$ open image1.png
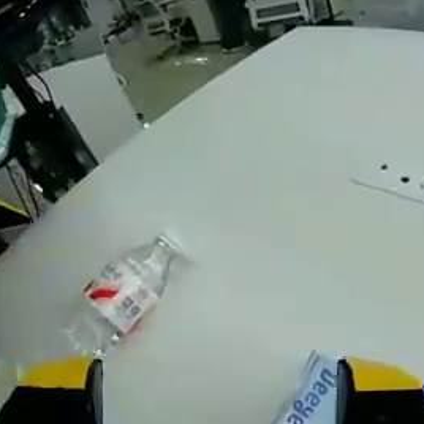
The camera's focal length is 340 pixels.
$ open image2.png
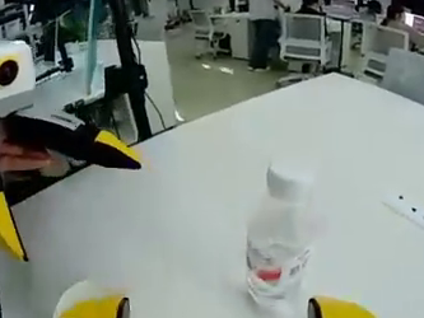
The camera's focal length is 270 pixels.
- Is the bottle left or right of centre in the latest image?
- right
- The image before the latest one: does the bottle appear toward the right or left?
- left
